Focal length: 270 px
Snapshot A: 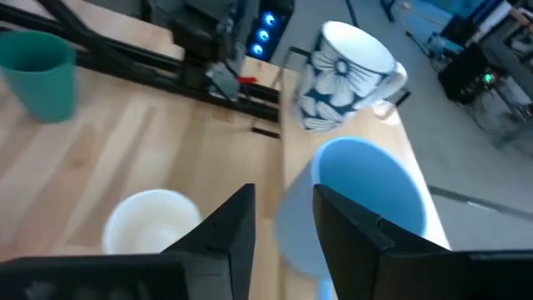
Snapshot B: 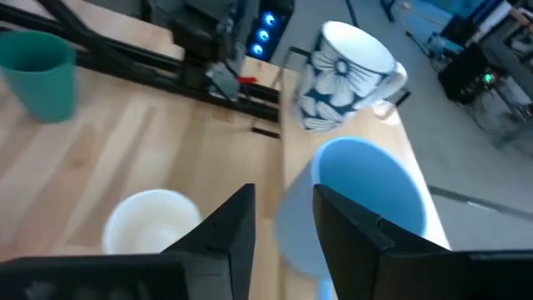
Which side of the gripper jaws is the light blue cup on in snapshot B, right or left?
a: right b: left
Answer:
a
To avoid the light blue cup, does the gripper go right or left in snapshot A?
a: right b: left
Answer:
b
